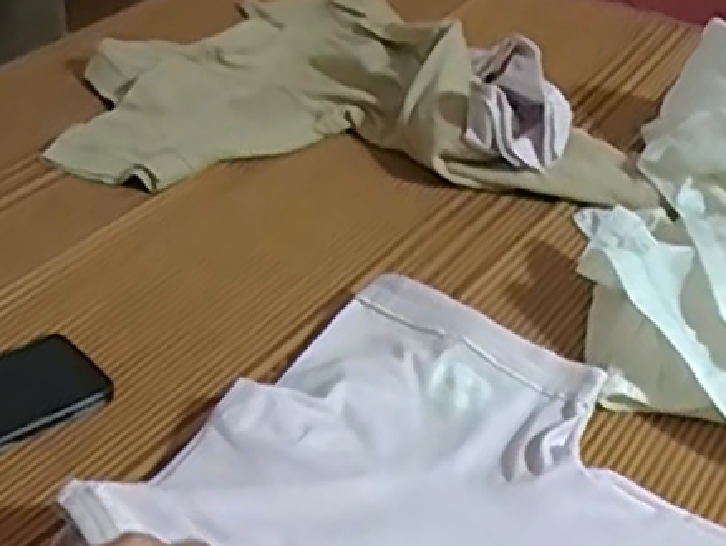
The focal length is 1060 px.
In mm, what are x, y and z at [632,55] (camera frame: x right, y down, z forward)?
(289, -233, 1121)

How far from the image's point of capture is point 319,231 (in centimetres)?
83.3

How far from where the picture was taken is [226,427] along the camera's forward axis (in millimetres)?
605

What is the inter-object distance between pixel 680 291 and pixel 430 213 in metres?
0.228

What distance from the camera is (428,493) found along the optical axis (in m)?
0.597

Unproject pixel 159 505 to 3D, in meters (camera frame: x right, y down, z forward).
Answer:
(-0.105, 0.120, 0.554)

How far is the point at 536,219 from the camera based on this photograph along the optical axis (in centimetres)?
85.5

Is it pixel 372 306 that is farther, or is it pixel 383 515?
pixel 372 306

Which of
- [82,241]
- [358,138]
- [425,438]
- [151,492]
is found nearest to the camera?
[151,492]

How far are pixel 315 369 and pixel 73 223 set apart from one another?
26.0 cm

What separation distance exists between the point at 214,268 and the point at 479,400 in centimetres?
23.8

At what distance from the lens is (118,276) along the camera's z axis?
30.39 inches

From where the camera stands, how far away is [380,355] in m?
0.683

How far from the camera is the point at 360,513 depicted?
22.96 inches

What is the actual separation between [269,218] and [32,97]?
0.939 feet

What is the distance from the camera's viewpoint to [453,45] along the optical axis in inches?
36.30

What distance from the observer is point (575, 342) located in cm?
73.0

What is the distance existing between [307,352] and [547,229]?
0.252m

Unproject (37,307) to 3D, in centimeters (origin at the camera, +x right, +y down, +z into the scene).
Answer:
(-22.5, 2.4, 73.9)

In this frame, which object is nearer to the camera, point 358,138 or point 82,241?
point 82,241

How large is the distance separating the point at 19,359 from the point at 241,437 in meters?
0.175

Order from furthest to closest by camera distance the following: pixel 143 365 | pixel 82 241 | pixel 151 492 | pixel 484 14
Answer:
pixel 484 14
pixel 82 241
pixel 143 365
pixel 151 492

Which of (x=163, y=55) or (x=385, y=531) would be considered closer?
(x=385, y=531)
